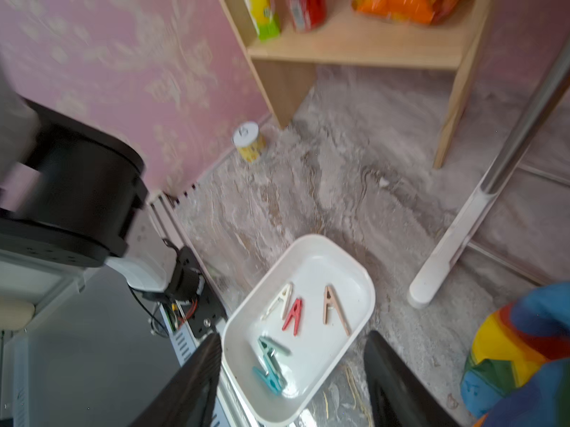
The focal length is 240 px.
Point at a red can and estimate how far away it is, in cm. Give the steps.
Location: (309, 21)
Opposite edges: (291, 16), (326, 16)
Size in the image = 326 - 291 = 35 px
Real size ≈ 5.9 cm
Depth = focal length * real size / size in the image = 240 * 5.9 / 35 = 40.5 cm
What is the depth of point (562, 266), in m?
0.347
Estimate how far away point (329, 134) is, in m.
0.604
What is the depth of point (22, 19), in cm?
39.1
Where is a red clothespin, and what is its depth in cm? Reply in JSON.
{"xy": [294, 313], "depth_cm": 42.0}
